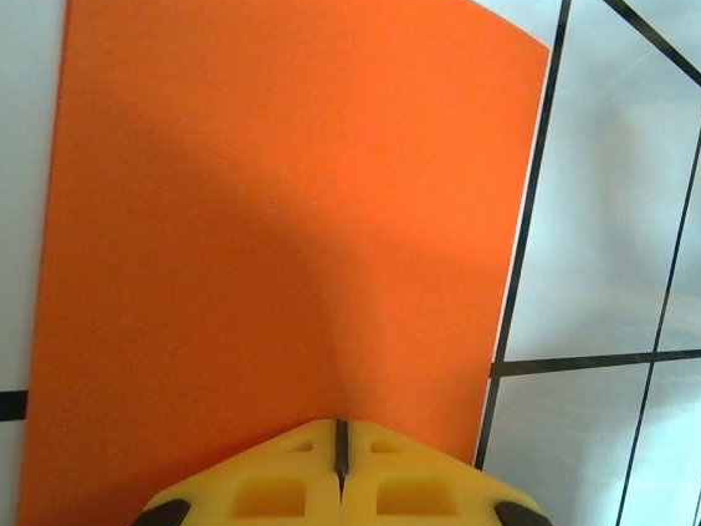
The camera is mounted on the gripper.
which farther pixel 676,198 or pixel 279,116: pixel 676,198
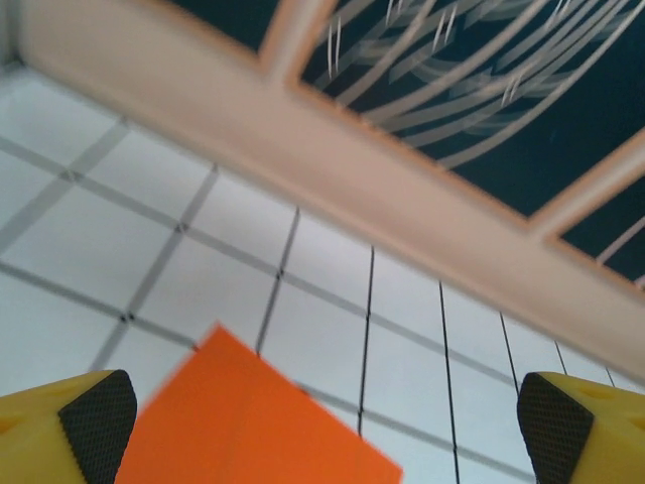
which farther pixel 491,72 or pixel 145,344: pixel 491,72
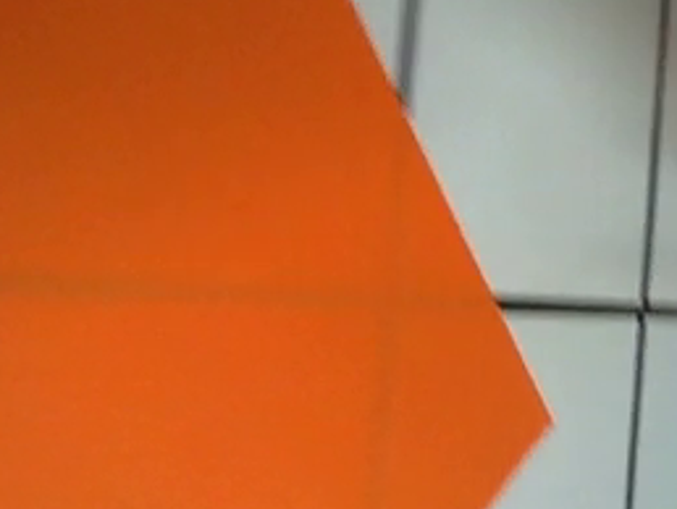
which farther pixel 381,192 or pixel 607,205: pixel 607,205
